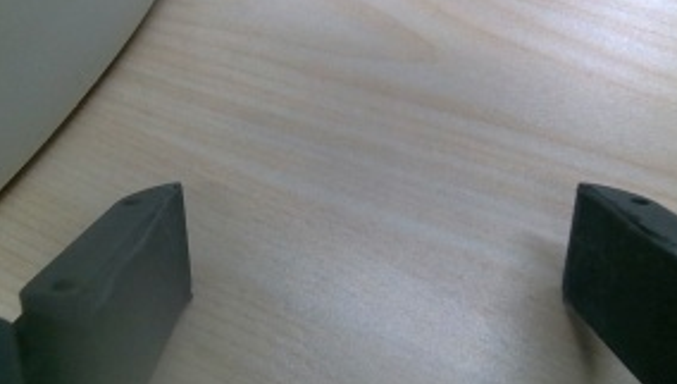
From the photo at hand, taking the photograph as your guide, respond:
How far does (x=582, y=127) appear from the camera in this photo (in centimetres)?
13.9

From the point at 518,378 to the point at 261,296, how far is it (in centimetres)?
5.9

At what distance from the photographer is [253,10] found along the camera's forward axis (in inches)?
6.37

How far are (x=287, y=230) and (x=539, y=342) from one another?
0.206ft

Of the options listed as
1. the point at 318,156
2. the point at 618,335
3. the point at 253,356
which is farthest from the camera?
the point at 318,156

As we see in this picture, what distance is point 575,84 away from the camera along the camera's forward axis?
145 mm

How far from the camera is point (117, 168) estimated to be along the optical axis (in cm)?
13.9

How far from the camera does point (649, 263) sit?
0.249ft

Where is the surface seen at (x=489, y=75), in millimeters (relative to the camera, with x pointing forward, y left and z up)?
(148, -43, 33)

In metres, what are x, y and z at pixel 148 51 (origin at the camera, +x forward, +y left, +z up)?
(0.156, 0.058, 0.043)

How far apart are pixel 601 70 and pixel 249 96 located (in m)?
0.10

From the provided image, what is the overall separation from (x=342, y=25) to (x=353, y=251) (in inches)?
2.90

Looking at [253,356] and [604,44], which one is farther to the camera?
[604,44]

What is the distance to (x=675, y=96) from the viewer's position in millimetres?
142

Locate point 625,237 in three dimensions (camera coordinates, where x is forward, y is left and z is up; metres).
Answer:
(0.081, -0.045, -0.007)

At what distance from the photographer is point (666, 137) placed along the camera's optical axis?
0.14 m

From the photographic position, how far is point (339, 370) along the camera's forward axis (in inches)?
4.39

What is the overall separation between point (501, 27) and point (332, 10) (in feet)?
0.17

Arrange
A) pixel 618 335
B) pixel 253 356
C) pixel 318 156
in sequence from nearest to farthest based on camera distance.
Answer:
pixel 618 335
pixel 253 356
pixel 318 156

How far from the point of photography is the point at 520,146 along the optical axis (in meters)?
0.14

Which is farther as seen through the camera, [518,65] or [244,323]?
[518,65]
